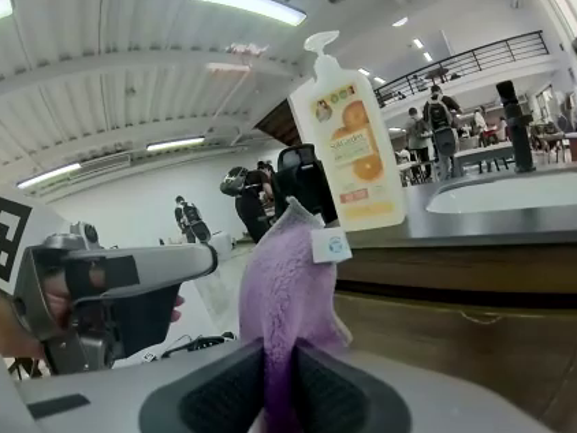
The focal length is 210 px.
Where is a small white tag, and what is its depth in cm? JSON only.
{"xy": [331, 246], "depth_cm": 11.1}
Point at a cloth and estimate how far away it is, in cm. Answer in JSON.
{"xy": [285, 297], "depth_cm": 10.3}
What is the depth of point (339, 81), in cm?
23.2
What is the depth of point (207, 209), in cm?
496.4
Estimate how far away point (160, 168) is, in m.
4.34
